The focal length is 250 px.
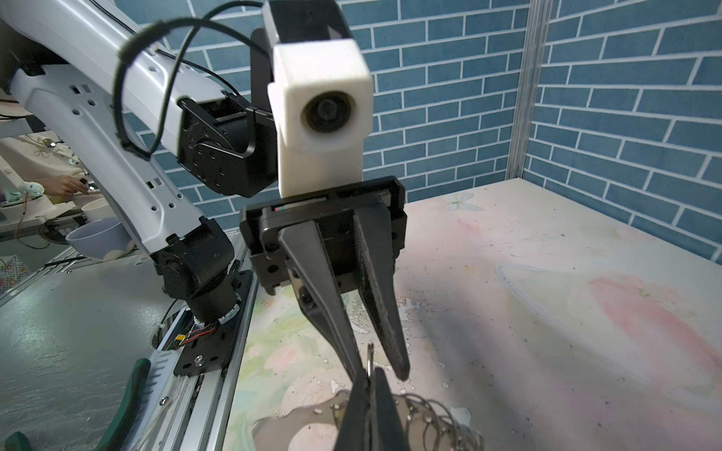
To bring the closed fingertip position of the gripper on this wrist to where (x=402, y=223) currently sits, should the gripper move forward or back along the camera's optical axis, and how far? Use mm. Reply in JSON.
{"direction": "forward", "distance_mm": 66}

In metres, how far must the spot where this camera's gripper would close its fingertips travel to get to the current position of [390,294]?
0.045

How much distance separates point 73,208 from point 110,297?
73.7cm

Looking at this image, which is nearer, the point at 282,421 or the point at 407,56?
the point at 282,421

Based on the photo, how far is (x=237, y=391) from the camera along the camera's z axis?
31.8 centimetres

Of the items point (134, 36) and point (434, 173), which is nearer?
point (134, 36)

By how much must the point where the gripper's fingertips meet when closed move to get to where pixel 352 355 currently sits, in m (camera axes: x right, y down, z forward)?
(-0.005, -0.005, 0.009)

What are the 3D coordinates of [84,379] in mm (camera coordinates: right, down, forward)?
(-402, 188, 359)

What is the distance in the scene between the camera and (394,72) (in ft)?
1.960

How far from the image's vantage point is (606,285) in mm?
378

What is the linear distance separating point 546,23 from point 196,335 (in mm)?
929

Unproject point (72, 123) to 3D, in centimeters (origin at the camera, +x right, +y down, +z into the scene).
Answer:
(-29.5, -10.5, 25.4)

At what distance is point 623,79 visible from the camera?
0.479 meters

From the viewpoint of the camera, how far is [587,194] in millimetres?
588

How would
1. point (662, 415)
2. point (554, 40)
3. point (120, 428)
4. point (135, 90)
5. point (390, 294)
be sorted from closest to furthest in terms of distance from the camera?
point (390, 294), point (135, 90), point (662, 415), point (120, 428), point (554, 40)

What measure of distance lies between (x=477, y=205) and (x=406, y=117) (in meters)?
0.274

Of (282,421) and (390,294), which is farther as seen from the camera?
(282,421)

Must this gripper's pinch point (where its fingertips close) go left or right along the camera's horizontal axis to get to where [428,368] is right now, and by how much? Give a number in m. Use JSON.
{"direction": "right", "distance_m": 0.075}

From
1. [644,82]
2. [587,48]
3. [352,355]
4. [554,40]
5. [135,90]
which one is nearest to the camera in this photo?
[352,355]

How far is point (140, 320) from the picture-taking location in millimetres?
443

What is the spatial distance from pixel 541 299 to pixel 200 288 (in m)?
0.486

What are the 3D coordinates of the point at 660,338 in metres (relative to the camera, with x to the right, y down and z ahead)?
(0.350, 0.114, 0.303)

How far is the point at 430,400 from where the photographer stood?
0.279 m

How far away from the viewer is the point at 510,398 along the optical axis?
0.271 meters

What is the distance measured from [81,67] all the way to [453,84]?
26.01 inches

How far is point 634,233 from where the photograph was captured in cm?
46.6

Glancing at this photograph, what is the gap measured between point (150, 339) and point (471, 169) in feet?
2.686
